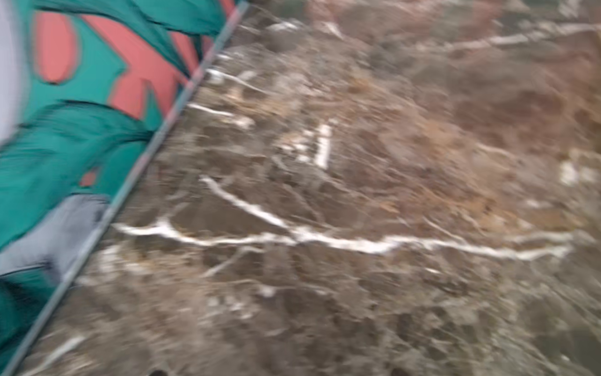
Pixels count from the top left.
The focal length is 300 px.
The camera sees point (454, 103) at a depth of 0.235 m.
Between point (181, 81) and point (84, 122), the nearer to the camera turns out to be point (84, 122).
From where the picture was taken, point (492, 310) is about 0.157 m away.
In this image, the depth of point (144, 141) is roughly 0.318 m.
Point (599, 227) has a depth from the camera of 0.174 m.
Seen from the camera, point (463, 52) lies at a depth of 0.263 m.
